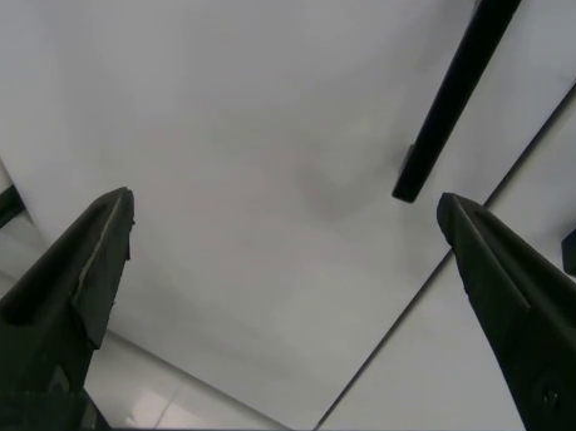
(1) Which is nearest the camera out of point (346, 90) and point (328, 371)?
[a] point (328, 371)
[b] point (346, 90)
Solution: b
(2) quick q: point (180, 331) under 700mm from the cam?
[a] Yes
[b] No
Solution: a
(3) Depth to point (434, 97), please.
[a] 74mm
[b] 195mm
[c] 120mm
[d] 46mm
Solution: b
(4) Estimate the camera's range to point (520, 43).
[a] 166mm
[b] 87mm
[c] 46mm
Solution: a
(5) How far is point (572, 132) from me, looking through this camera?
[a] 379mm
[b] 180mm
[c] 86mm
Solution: b
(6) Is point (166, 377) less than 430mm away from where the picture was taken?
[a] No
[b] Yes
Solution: a
